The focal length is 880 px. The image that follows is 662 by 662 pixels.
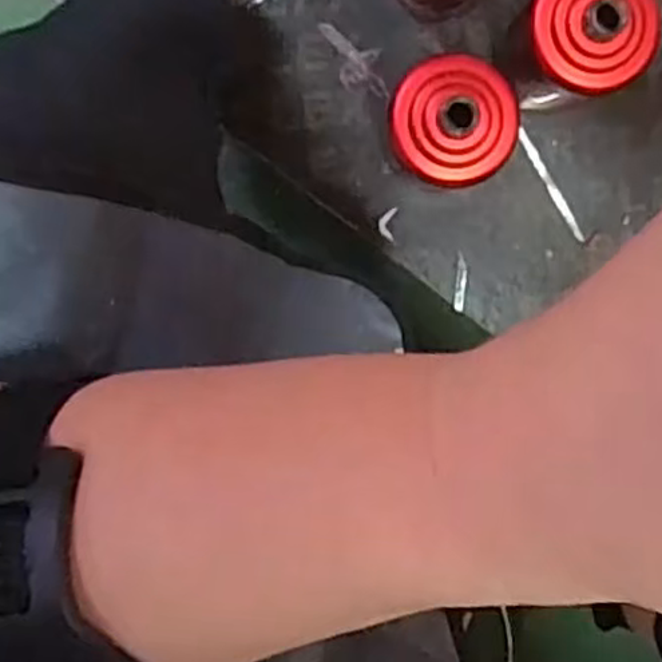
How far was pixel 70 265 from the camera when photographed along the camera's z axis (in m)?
0.24

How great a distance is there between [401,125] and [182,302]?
31.6 cm

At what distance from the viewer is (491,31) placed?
69.2cm

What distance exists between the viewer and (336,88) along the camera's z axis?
707 millimetres

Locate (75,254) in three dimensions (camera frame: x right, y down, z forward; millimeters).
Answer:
(-67, -20, 239)

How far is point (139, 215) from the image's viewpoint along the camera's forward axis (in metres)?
0.26

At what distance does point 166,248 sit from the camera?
269mm

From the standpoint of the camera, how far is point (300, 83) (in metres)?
0.71

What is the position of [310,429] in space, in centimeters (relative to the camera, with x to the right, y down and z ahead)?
(-0.3, 1.7, 15.1)

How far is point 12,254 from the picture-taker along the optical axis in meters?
0.23

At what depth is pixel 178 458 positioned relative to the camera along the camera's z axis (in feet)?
0.50

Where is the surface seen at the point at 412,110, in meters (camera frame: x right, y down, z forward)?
(0.052, -0.137, 0.547)

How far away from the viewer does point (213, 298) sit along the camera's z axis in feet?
0.94
